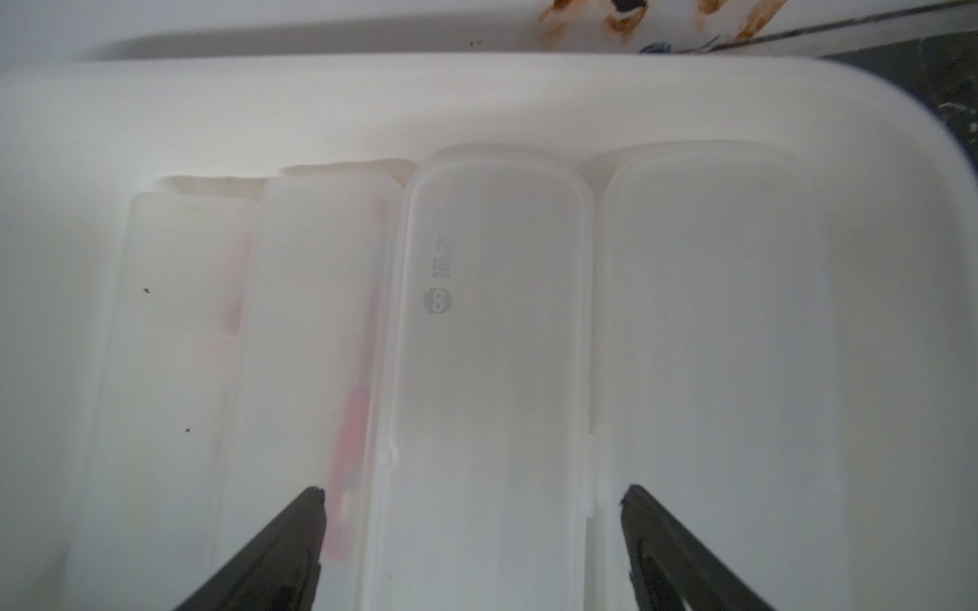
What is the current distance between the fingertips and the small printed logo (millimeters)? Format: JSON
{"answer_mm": 63}
